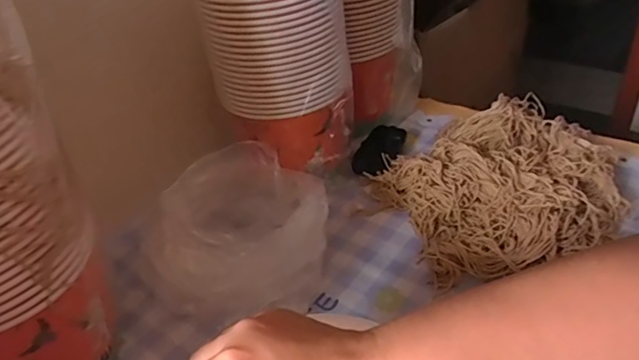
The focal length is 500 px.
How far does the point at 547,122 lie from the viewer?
0.681 metres

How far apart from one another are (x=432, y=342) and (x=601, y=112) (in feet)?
8.916

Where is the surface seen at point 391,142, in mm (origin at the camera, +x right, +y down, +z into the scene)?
(106, -55, 745)

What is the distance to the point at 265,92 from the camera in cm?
58.0

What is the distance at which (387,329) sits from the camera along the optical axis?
0.907 ft

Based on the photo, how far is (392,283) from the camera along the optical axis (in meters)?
0.550

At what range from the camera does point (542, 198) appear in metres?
0.551

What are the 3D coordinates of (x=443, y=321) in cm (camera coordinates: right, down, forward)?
(6.7, 7.6, 27.2)

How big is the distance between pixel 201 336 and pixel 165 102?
34.4 centimetres

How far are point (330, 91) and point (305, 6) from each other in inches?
4.32

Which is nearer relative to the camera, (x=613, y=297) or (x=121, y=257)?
(x=613, y=297)

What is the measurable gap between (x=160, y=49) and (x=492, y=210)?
0.464 m

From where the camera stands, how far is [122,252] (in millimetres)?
628

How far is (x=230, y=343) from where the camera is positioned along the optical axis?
0.857 feet

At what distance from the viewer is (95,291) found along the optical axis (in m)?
0.452

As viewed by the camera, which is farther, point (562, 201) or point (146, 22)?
point (146, 22)

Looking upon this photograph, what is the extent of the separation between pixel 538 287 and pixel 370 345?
96 mm

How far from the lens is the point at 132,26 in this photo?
2.159 feet

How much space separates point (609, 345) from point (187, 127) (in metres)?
0.594

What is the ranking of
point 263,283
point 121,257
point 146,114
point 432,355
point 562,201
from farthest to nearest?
point 146,114 > point 121,257 > point 562,201 > point 263,283 > point 432,355

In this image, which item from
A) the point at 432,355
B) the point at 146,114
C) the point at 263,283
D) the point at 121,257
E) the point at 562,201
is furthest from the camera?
the point at 146,114

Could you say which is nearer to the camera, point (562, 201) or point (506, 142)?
point (562, 201)

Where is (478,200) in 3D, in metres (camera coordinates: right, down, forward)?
(0.185, 0.024, 0.590)
